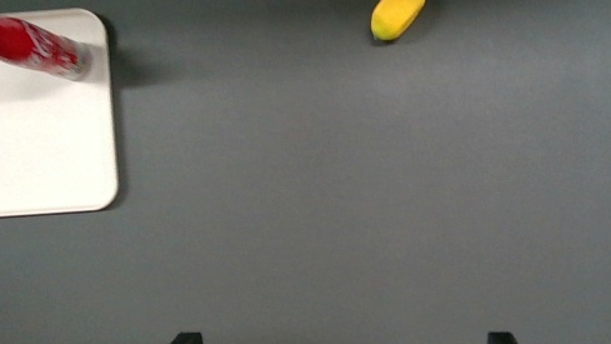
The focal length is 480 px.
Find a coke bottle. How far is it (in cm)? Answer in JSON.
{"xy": [29, 45], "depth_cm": 53.2}
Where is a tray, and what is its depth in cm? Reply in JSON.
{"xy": [29, 143], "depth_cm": 64.5}
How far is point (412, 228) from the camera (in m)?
0.64
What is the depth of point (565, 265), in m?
0.64
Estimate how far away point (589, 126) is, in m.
0.64
